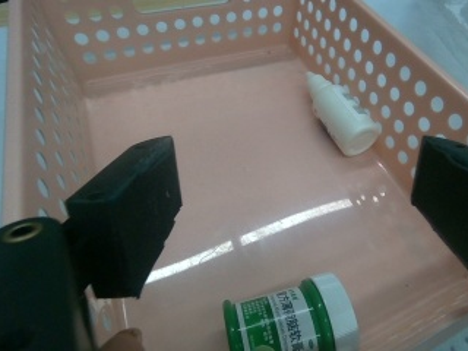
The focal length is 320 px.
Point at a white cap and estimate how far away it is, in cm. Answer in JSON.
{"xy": [335, 297], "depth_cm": 14.4}
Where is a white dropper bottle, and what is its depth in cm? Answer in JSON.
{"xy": [354, 130], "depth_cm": 22.0}
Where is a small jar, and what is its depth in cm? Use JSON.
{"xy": [300, 318], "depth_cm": 14.0}
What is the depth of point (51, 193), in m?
0.130
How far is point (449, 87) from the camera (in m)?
0.172
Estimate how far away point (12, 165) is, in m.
0.117
